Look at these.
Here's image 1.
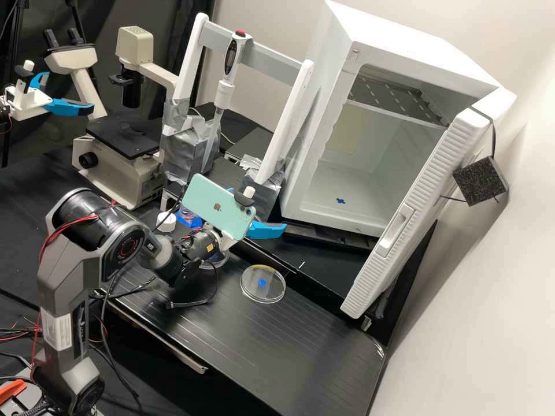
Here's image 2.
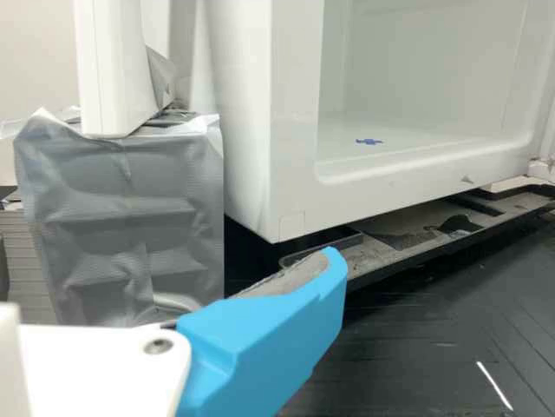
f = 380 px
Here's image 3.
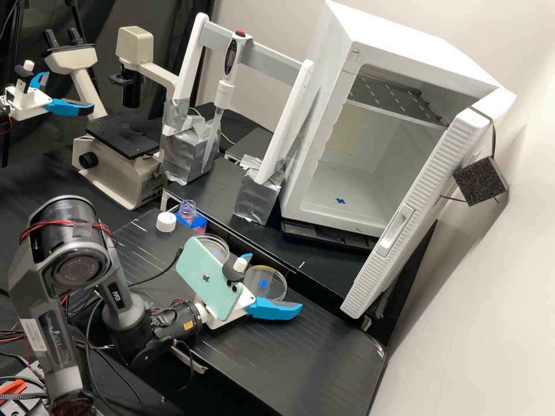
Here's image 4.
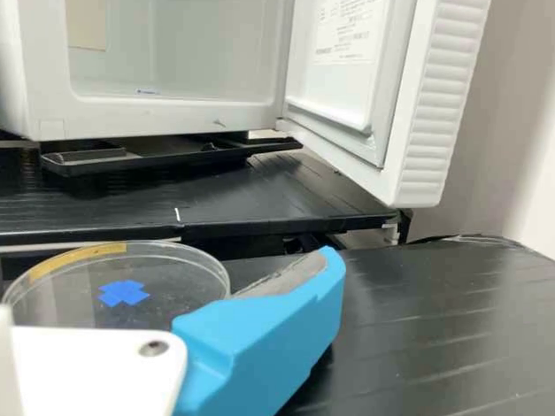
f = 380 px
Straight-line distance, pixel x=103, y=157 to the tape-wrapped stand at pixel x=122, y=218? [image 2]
3.3 cm

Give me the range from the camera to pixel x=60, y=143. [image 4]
35.0 cm

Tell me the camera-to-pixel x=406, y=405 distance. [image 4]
12.9 cm

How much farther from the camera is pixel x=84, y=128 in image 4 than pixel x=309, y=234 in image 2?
7.5 cm

